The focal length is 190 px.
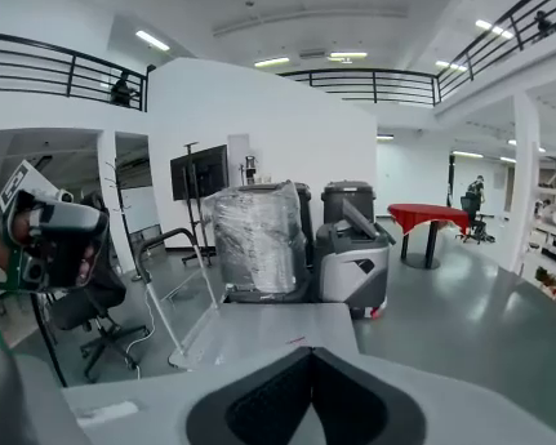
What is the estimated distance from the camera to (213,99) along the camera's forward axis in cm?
300.1

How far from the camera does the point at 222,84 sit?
290.9cm

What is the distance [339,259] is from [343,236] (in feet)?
0.54

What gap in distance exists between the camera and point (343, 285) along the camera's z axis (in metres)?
1.30

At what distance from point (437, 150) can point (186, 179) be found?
6.22 m

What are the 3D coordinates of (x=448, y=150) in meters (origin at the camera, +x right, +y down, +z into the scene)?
(4.773, -2.324, 4.300)

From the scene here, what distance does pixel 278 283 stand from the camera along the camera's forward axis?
145.0cm

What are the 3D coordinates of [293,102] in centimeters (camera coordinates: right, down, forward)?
(17.5, -175.0, 267.9)

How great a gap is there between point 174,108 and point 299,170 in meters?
2.58

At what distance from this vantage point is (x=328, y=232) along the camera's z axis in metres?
1.40

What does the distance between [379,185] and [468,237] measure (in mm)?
2803

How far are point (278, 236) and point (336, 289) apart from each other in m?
0.58

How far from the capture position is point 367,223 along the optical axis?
1.25m

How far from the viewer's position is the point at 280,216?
1426mm

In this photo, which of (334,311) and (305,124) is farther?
(305,124)

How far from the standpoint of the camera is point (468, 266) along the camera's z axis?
72.32 inches

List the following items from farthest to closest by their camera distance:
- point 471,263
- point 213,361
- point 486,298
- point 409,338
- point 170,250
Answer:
point 170,250 > point 471,263 > point 486,298 > point 409,338 > point 213,361

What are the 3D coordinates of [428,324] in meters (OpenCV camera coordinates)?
(1.155, 0.767, 1.090)

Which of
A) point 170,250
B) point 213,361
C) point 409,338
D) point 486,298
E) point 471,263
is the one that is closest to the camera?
point 213,361

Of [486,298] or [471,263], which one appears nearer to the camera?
[486,298]

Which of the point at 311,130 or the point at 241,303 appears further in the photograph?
the point at 311,130

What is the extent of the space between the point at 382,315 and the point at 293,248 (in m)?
0.93

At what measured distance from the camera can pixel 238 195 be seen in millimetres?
1426
